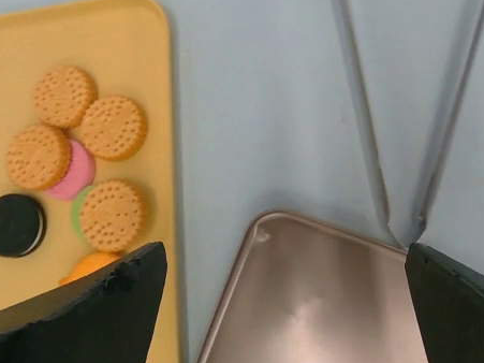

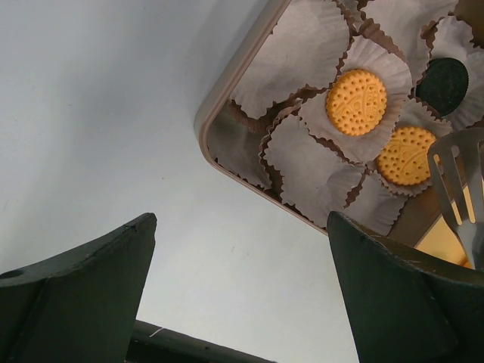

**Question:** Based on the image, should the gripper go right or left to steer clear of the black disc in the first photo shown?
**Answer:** Right.

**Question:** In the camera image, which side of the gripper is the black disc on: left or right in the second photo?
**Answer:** Right.

